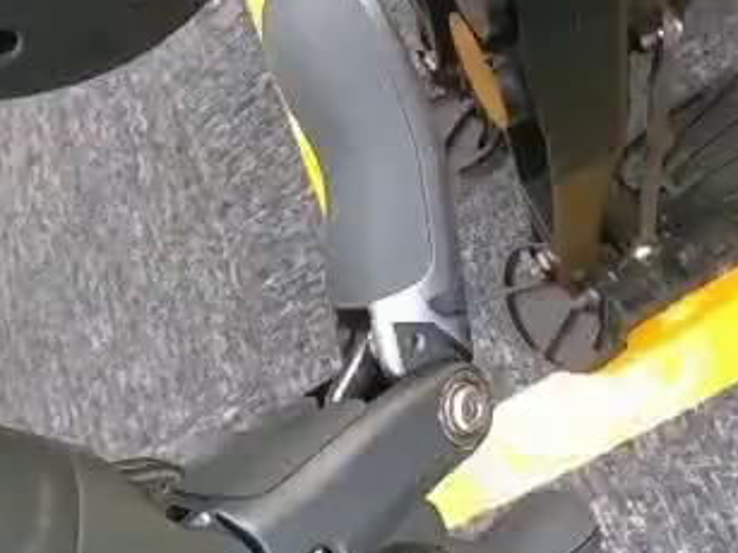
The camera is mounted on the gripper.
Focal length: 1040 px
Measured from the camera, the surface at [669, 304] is 668 mm away.
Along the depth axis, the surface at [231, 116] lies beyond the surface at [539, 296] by 258 mm.
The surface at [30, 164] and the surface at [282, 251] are 377 mm apart.
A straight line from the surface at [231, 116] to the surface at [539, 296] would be 387 mm long.
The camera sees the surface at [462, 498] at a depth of 730 mm.
